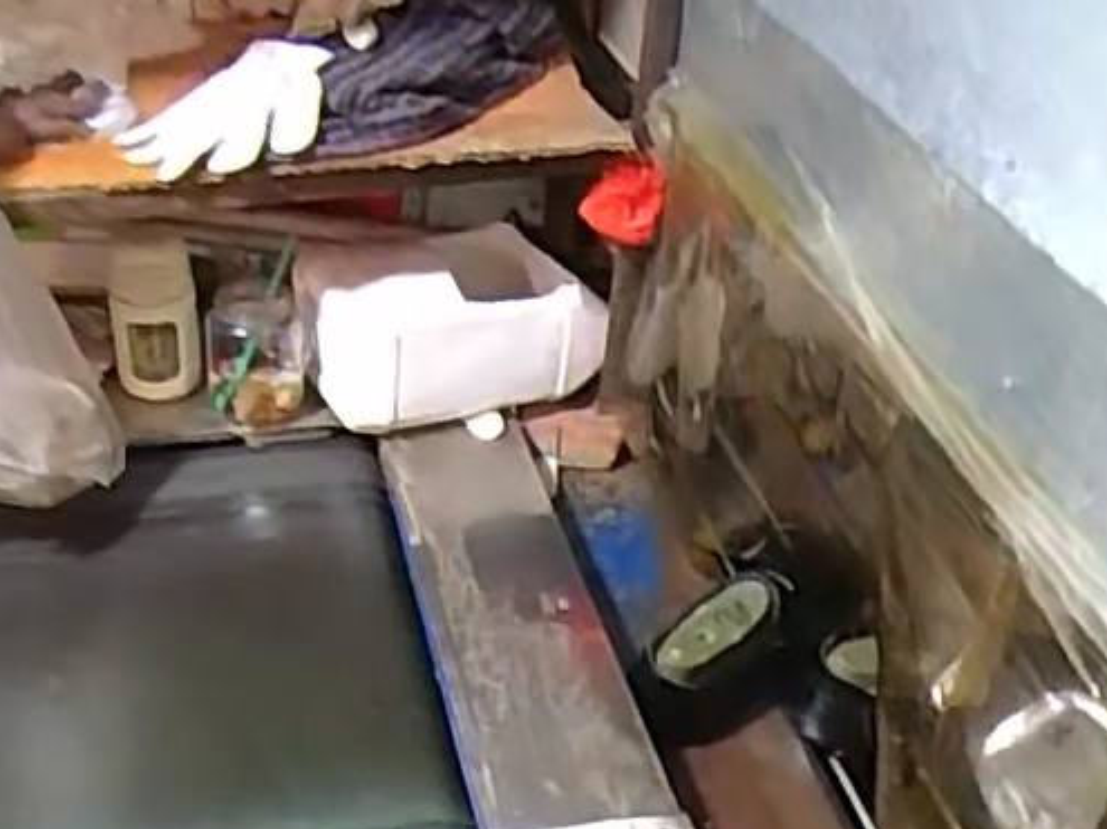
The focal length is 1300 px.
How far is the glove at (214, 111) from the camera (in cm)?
102.9
